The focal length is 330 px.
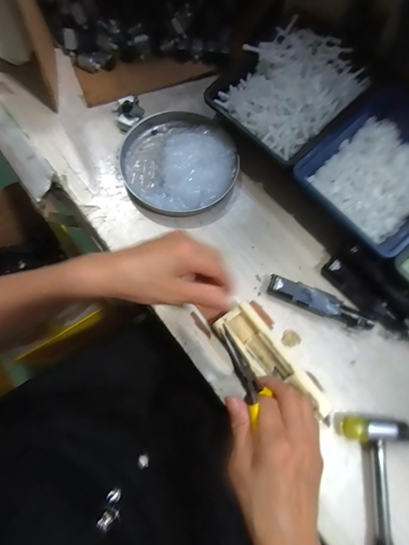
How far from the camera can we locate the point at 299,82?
0.40 metres

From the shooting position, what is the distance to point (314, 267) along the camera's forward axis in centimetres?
39.6

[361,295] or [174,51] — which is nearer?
[361,295]

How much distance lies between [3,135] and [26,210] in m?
0.34

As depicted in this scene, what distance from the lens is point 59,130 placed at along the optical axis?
0.44m

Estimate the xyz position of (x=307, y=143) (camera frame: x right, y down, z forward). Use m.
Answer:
(0.121, -0.152, 0.392)

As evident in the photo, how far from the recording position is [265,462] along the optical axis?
236 mm

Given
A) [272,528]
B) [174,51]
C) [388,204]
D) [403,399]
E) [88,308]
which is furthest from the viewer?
[88,308]

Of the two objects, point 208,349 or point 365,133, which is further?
point 365,133

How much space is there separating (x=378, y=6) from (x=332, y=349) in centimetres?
38.0

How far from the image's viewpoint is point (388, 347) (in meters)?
0.38

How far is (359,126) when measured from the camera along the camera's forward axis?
406mm

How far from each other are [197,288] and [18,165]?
1.046ft

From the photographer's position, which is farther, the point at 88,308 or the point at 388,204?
the point at 88,308

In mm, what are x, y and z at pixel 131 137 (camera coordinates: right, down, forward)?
(-94, -174, 431)

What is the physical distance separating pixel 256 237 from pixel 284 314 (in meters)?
0.10

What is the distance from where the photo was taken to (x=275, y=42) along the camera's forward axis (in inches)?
16.08

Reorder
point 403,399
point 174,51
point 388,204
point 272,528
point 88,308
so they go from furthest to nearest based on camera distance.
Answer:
point 88,308 > point 174,51 > point 388,204 > point 403,399 > point 272,528

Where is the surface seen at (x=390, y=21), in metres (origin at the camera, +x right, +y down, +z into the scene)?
(0.204, -0.275, 0.365)

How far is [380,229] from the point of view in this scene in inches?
15.19

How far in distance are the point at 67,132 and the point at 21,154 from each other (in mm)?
65

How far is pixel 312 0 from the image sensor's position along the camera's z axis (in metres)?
0.39

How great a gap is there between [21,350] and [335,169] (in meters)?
0.67
